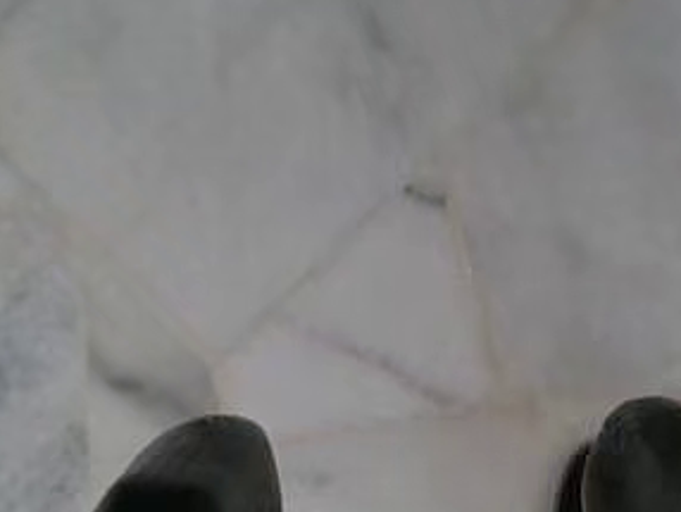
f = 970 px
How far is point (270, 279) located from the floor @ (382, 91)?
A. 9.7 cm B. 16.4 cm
B.
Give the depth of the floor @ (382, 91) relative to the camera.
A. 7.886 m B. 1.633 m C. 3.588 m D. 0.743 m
D.
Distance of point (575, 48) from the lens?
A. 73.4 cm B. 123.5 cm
A.
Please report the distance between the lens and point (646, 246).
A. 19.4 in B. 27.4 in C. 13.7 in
B.
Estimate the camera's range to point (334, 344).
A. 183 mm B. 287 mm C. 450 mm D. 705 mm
D.
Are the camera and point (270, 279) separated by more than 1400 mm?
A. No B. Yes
A.
